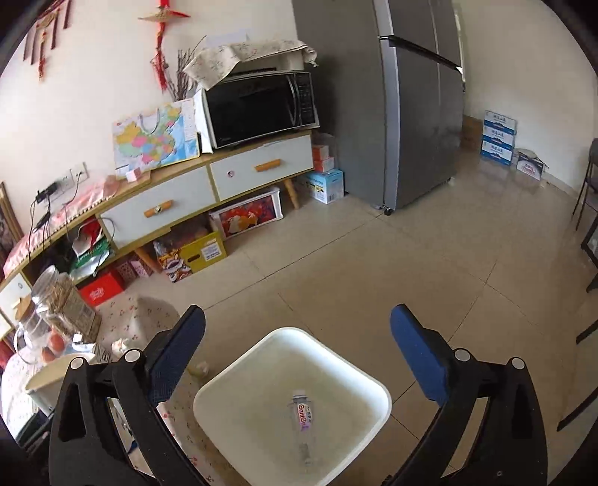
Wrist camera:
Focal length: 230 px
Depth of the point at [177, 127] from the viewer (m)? 0.807
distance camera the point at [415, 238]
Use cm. 90.3
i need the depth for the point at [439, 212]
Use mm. 1026
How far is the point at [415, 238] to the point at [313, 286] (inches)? 19.4
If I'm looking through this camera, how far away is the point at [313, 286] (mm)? 777
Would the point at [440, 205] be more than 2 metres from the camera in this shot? Nope
